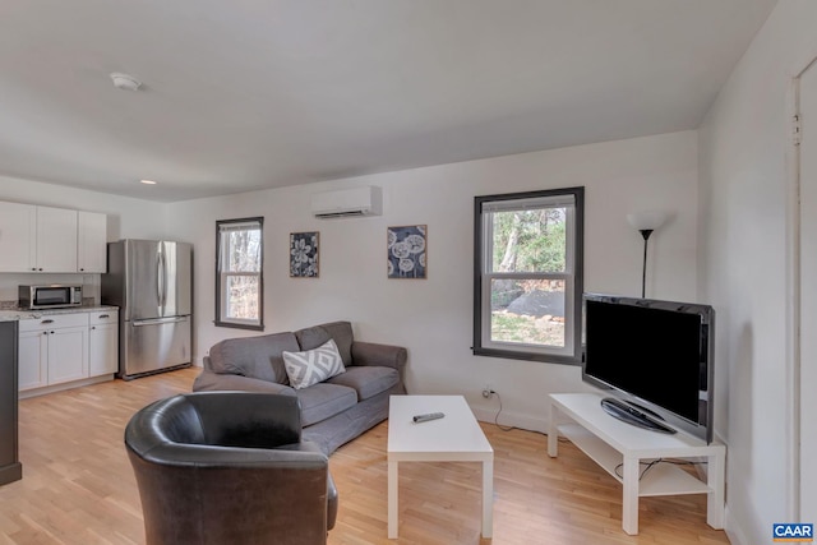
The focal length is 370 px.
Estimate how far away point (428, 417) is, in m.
2.35
